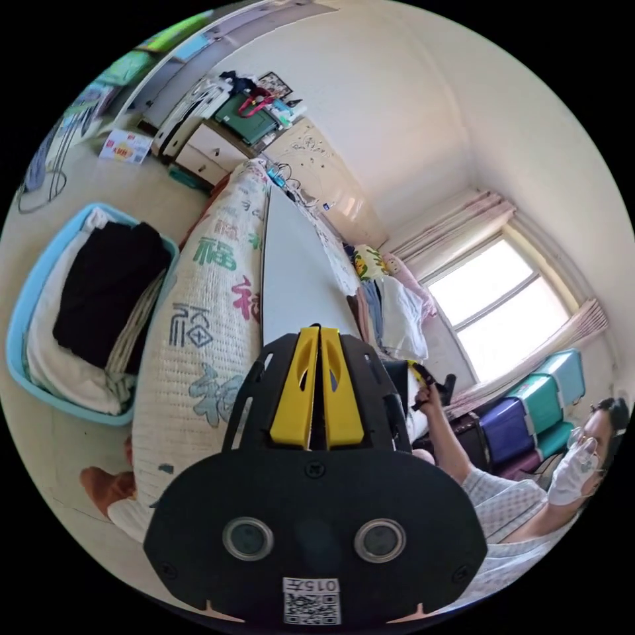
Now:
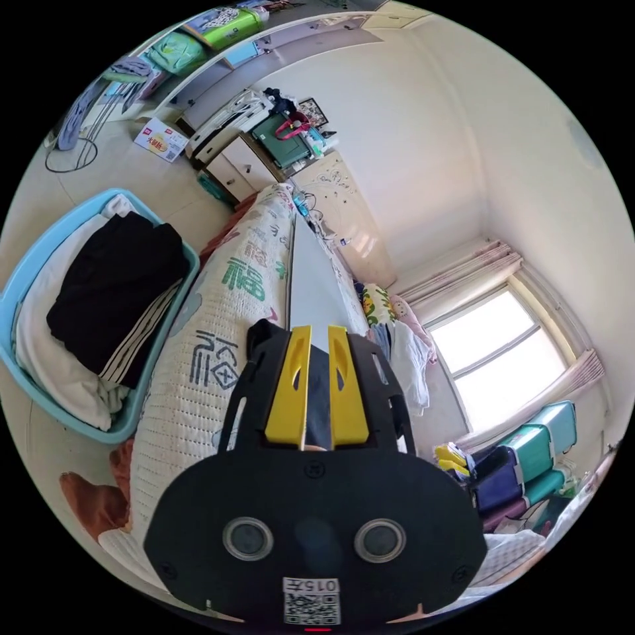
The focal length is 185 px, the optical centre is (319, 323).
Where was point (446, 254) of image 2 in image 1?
[435, 207]
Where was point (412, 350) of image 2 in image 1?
[403, 303]
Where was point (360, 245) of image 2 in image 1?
[348, 208]
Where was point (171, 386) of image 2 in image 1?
[155, 352]
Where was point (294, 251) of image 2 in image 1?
[268, 221]
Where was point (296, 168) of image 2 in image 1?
[265, 141]
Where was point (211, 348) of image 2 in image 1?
[186, 316]
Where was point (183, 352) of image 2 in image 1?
[163, 322]
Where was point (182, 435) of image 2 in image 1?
[166, 389]
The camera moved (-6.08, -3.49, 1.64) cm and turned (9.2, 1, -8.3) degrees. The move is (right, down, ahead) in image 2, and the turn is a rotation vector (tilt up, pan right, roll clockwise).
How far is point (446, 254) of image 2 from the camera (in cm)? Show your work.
In image 1: (435, 207)
Lens distortion: too large to triangulate
Estimated depth ≈ 243.7 cm
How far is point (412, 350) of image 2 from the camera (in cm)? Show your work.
In image 1: (403, 303)
Lens distortion: too large to triangulate
Estimated depth ≈ 84.4 cm
